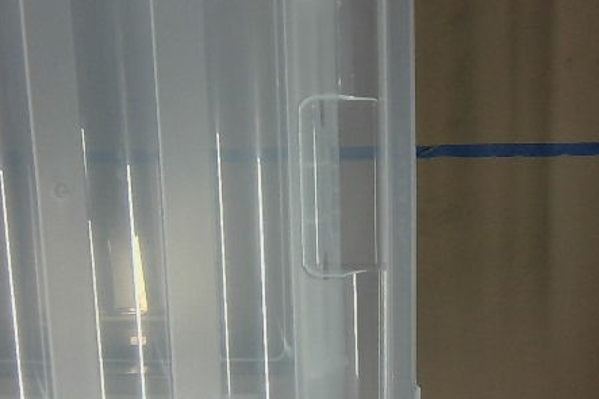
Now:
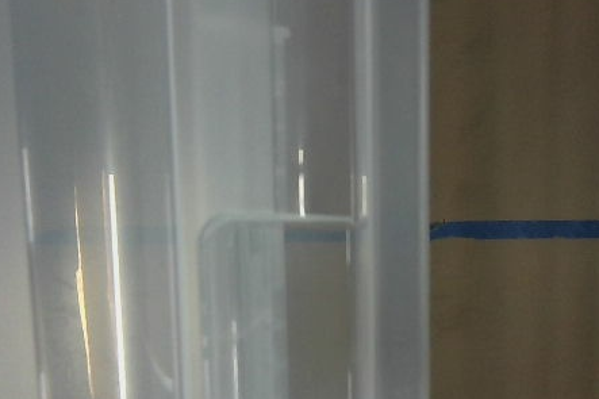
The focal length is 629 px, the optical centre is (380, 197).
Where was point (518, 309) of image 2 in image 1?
[490, 208]
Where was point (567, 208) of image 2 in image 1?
[524, 135]
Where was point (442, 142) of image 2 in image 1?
[435, 88]
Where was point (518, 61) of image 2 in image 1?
[488, 30]
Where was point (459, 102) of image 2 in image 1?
[446, 59]
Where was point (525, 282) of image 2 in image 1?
[495, 188]
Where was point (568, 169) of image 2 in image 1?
[525, 107]
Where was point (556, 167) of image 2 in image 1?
[516, 105]
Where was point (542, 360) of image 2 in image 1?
[509, 246]
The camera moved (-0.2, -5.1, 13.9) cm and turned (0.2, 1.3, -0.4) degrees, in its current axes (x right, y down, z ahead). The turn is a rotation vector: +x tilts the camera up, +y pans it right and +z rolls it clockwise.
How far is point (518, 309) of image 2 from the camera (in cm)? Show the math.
In image 1: (490, 208)
Lens distortion: small
With the camera's turn undone = (490, 208) rotated by (-0.2, -1.3, 0.4) degrees = (475, 211)
Parallax in y = 211 - 309 = -98 px
Pixels from centre = 211 - 197 = 14 px
Depth = (focal length * move down - pixels from centre * move ahead) / parallax = (629 * (-5.1) - 14 * 13.9) / (-98) = (-3207.9 - 194.6) / (-98) = -3402.5 / (-98) = 34.7 cm
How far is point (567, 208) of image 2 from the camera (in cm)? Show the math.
In image 1: (524, 135)
Lens distortion: small
With the camera's turn undone = (524, 135) rotated by (-0.2, -1.3, 0.4) degrees = (509, 138)
Parallax in y = 138 - 208 = -70 px
Pixels from centre = 138 - 197 = -59 px
Depth = (focal length * move down - pixels from centre * move ahead) / parallax = (629 * (-5.1) - (-59) * 13.9) / (-70) = (-3207.9 - (-820.1)) / (-70) = -2387.8 / (-70) = 34.1 cm
